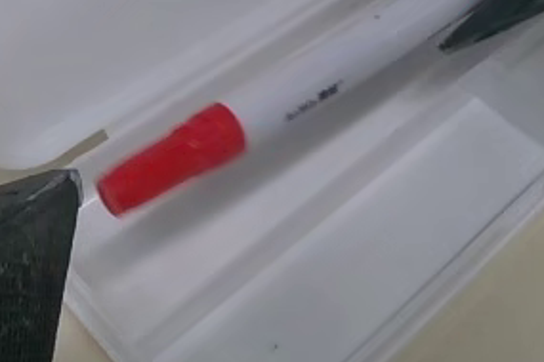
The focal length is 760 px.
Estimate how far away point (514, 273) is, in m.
0.199
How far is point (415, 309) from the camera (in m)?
0.191
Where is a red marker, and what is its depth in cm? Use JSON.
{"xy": [256, 113], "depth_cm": 19.4}
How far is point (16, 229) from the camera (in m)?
0.080
